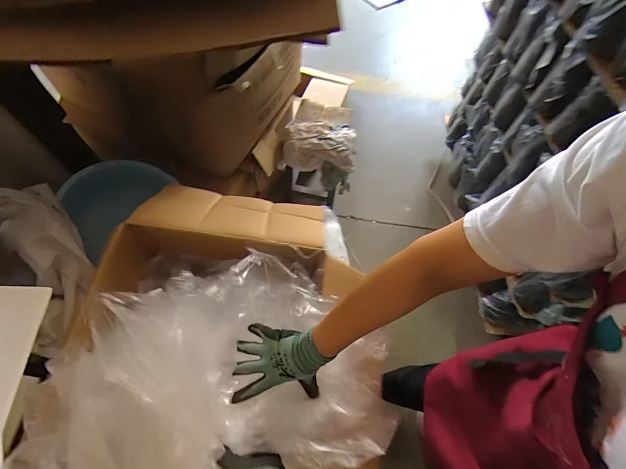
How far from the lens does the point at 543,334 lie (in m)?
0.580

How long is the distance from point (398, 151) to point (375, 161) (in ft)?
0.624

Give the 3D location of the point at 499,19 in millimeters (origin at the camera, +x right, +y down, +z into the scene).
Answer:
(698, -806, 1176)

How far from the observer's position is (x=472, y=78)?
144.7cm

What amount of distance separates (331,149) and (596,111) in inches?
31.29

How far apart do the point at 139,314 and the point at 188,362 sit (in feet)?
0.378

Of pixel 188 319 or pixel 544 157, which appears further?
pixel 544 157

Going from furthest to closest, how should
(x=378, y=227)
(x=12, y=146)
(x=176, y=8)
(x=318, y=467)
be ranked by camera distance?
(x=378, y=227), (x=12, y=146), (x=176, y=8), (x=318, y=467)

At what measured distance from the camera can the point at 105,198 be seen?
885 mm

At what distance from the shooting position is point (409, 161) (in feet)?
6.090

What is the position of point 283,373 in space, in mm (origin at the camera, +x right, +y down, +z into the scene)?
(-48, 229, 518)

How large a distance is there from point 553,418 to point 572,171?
288 millimetres

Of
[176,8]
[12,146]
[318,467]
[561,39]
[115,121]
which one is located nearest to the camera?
[318,467]

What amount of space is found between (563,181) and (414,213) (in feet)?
4.915

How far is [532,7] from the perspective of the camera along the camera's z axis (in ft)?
3.160

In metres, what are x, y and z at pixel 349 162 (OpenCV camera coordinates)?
(0.150, -0.297, 1.294)

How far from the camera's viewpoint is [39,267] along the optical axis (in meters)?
0.732

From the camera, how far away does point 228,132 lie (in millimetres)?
1222

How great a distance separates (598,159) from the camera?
219 millimetres

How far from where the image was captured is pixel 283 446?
49.9 centimetres

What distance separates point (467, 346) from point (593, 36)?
1.148 meters

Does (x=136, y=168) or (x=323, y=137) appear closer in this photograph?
(x=136, y=168)

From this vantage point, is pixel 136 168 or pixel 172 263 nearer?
pixel 172 263
